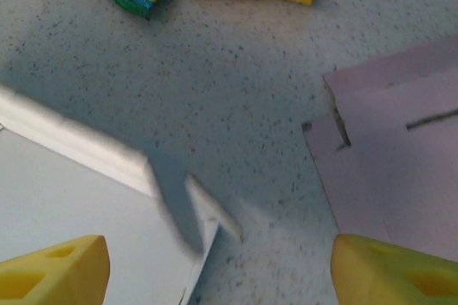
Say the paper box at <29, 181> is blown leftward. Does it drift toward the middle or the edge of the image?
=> The edge
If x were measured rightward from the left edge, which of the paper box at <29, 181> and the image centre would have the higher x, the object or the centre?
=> The centre
